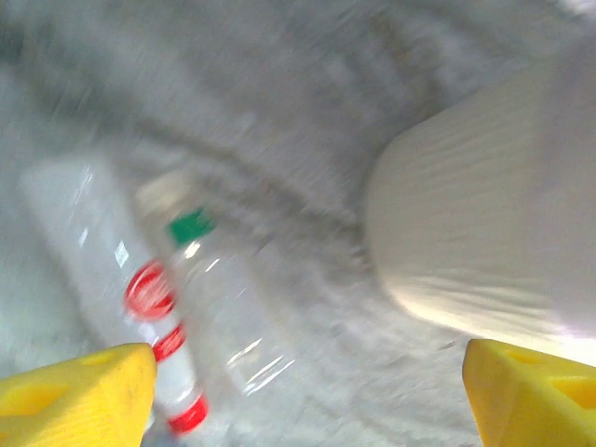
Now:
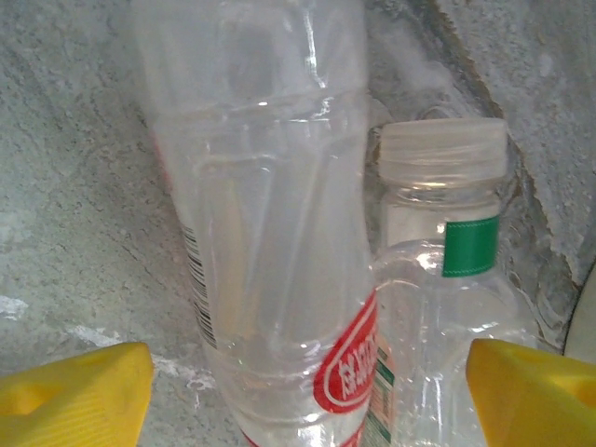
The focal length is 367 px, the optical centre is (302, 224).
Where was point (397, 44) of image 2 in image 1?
[144, 150]
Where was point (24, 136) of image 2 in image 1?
out of view
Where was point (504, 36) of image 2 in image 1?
[210, 119]
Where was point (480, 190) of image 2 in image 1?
[176, 204]
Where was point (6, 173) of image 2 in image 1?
out of view
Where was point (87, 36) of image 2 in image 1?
out of view
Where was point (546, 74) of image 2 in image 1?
[250, 123]
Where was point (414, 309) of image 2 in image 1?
[175, 267]
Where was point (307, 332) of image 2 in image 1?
[105, 288]
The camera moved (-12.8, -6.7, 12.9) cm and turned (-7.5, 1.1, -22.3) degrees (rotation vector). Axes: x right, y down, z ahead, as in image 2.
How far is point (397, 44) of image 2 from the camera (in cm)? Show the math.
Same point in image 1: (144, 150)
Lens distortion: small
With the camera's turn undone = (144, 150) rotated by (7.5, -1.1, 22.3) degrees = (180, 39)
Shift in x = 180 - 397 = -217 px
Pixels from centre = 180 - 302 = -122 px
Depth = (focal length * move right - pixels from centre * move ahead) / shift = (367 * (-12.8) - (-122) * 12.9) / (-217) = (-4697.6 - (-1573.8)) / (-217) = -3123.8 / (-217) = 14.4 cm
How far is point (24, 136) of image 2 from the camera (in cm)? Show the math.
Same point in image 1: out of view, so can't triangulate
Estimated depth: about 9.9 cm
